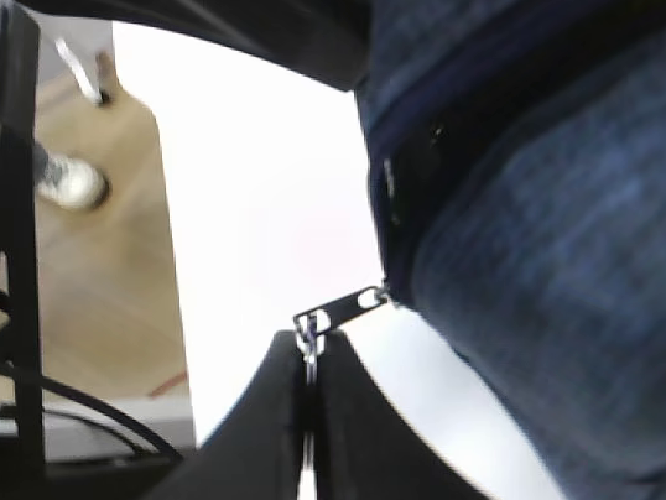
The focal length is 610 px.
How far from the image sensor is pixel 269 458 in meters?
0.075

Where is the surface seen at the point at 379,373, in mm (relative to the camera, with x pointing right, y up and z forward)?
(18, -48, 239)

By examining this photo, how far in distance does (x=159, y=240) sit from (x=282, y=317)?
1240 mm

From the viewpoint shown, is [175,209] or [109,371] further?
[109,371]

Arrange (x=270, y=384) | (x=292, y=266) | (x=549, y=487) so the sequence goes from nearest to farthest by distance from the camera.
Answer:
(x=270, y=384), (x=549, y=487), (x=292, y=266)

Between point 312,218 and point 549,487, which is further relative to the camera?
point 312,218

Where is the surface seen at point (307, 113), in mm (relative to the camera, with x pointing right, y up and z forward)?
(-13, 71, 314)

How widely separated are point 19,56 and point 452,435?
0.370 m

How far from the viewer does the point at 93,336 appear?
4.583 ft

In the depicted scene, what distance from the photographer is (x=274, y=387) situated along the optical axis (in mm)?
93

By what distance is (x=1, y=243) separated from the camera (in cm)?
36.6

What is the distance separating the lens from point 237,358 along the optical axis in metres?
0.267

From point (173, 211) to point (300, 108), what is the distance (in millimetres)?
86

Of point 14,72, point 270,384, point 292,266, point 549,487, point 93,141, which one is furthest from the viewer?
point 93,141

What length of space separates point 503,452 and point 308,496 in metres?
0.074

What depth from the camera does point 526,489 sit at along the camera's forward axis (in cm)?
20.4

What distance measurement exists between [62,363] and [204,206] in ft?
4.125

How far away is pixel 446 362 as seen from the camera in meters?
0.231

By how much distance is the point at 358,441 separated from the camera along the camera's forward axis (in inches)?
3.14

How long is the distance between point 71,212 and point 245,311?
1516 millimetres

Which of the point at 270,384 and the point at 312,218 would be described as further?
the point at 312,218

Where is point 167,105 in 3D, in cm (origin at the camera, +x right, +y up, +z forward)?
(-9.9, 8.7, 36.3)

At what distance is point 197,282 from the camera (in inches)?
11.58
